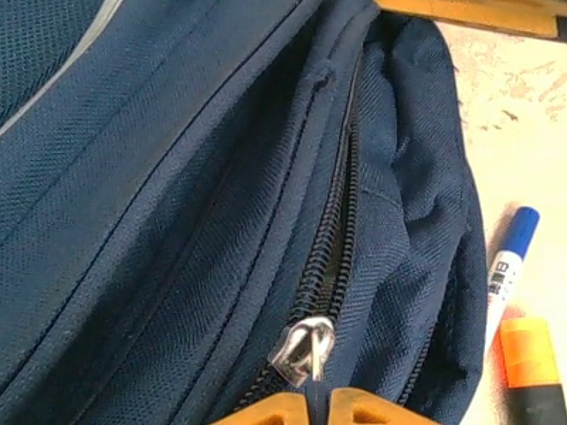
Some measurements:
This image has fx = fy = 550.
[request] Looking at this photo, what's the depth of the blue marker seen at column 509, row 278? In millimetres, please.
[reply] Roughly 277 millimetres from the viewpoint.
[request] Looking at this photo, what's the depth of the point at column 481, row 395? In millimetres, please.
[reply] Roughly 259 millimetres from the viewpoint.
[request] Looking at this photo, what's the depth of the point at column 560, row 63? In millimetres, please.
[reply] Roughly 373 millimetres from the viewpoint.
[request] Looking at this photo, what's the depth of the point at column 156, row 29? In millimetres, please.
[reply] Roughly 174 millimetres from the viewpoint.
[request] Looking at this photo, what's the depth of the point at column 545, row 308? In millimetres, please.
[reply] Roughly 289 millimetres from the viewpoint.
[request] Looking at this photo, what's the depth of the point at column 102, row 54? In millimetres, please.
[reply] Roughly 163 millimetres from the viewpoint.
